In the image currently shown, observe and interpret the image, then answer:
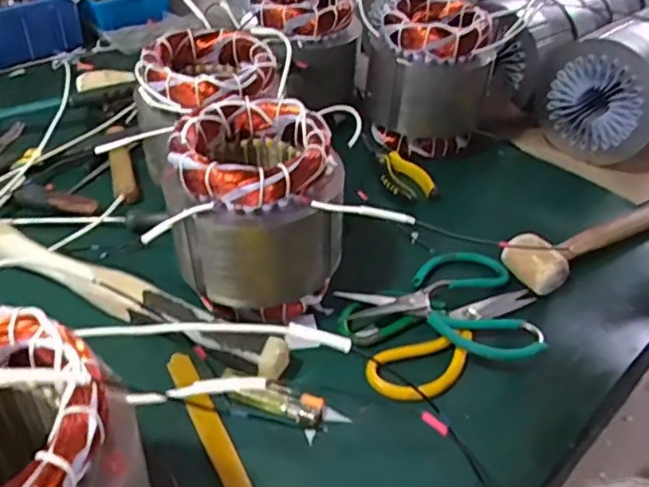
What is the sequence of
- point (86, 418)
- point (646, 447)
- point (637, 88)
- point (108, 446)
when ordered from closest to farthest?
point (86, 418) < point (108, 446) < point (637, 88) < point (646, 447)

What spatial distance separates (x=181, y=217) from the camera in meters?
0.486

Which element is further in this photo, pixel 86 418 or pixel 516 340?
pixel 516 340

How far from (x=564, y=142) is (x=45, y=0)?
2.526 feet

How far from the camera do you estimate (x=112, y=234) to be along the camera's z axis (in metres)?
0.634

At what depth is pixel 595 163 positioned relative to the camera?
0.810 m

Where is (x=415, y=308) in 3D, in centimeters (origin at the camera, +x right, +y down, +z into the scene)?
(8.4, 5.9, 55.7)

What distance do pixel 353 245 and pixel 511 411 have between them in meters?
0.289

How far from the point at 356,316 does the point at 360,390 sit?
0.075 meters

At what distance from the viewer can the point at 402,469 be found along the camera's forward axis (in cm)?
44.3

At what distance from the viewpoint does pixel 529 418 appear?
0.495 meters

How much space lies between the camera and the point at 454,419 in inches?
18.91

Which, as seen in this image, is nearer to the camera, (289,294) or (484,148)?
(289,294)

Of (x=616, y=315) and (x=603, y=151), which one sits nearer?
(x=616, y=315)

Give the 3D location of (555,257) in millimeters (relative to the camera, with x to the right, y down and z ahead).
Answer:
(220, 13, 577)

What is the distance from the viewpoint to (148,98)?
0.598 metres

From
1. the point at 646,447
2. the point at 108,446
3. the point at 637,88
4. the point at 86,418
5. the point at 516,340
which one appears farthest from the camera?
the point at 646,447

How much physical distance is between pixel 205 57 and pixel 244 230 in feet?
0.917

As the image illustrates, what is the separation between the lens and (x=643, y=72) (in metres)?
0.713

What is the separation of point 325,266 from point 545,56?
1.493ft

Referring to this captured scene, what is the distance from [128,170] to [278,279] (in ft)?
0.906

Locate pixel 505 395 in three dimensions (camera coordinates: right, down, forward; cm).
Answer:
(15.1, 12.7, 50.8)

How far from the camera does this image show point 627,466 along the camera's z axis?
1.315 meters
